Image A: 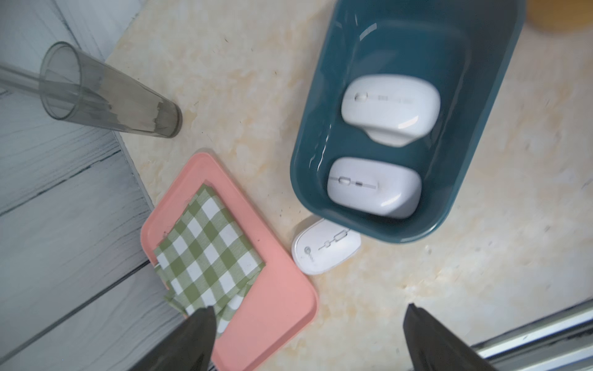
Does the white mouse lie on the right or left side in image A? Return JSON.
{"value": "right"}
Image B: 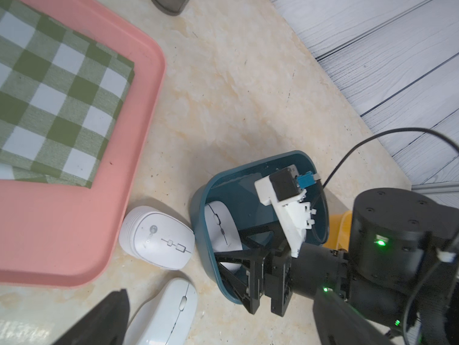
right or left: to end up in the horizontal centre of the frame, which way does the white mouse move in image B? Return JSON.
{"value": "right"}
